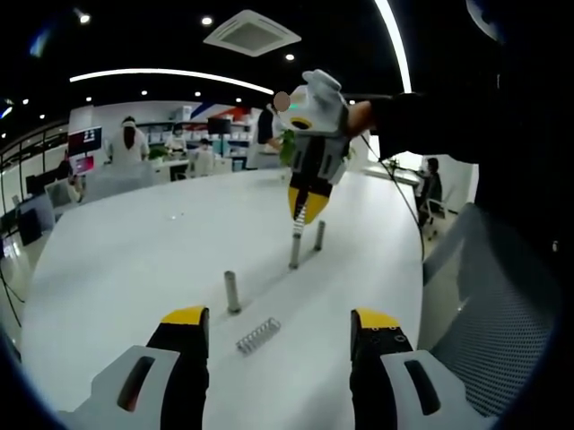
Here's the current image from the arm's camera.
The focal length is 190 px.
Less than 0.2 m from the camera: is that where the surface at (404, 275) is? no
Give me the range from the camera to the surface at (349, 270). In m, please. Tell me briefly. Close to 0.299 m.
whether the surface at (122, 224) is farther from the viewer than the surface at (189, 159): no
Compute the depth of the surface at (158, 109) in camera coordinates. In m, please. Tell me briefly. Roughly 3.427 m.
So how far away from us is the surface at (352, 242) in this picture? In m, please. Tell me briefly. 0.398 m or so.
